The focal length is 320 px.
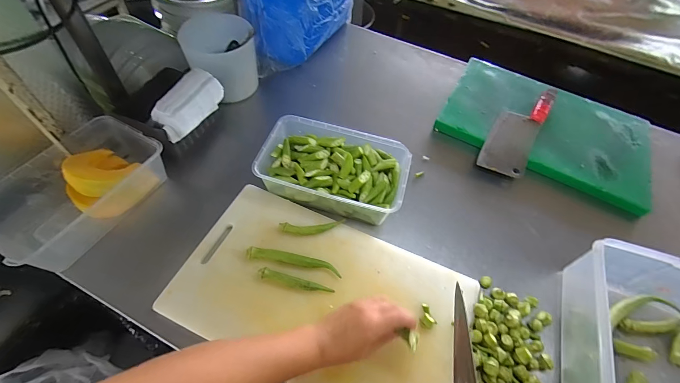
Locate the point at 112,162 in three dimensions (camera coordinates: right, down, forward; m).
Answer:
(-0.414, -0.053, 0.581)

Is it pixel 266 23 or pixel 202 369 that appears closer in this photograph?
pixel 202 369

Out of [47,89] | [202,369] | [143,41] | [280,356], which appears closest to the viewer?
[202,369]

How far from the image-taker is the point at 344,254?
0.517 meters

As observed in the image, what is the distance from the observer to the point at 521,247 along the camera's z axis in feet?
1.911

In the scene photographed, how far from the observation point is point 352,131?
603mm

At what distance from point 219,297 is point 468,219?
45.7 centimetres

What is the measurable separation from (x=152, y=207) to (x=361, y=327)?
1.488ft

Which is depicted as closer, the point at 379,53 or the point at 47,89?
the point at 47,89

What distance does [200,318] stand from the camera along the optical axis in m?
0.454

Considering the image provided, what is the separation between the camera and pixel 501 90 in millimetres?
804

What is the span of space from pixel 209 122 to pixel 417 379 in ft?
1.967

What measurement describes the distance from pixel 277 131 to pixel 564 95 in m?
0.711

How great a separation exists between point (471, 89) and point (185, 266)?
0.739 metres

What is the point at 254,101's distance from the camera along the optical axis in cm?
76.0

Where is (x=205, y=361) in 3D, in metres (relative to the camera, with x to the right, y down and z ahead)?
(-0.132, 0.167, 0.315)

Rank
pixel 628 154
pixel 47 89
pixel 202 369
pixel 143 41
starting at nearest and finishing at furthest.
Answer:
pixel 202 369
pixel 47 89
pixel 628 154
pixel 143 41

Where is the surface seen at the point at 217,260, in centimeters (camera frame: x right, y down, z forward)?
(-19.3, 10.9, 50.2)

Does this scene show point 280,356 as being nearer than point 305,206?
Yes

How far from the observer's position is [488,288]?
0.518 metres

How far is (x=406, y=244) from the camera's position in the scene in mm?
558

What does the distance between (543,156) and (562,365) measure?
0.408 metres

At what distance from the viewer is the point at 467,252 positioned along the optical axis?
0.563 meters
